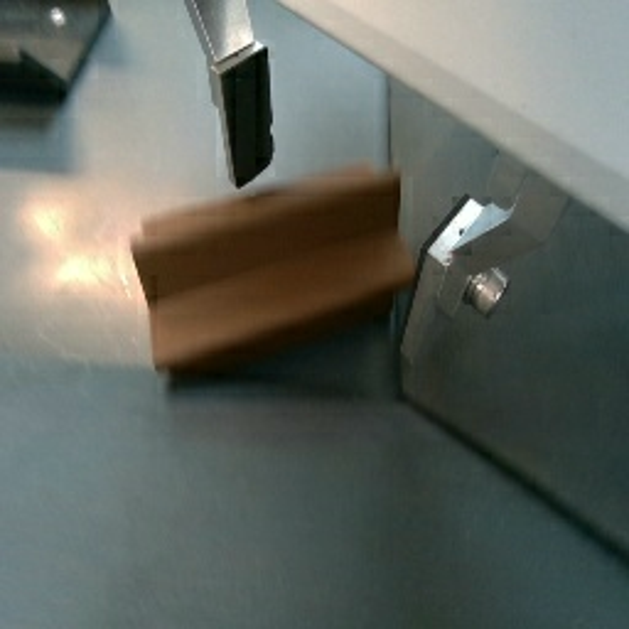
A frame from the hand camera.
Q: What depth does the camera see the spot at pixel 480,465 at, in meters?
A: about 0.115 m
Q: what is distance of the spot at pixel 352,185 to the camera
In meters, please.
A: about 0.142 m
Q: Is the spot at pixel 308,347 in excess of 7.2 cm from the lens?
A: yes
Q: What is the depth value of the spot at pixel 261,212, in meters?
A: about 0.135 m
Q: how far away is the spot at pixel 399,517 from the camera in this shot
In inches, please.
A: about 3.7 in
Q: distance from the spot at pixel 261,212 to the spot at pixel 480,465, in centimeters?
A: about 9.4 cm
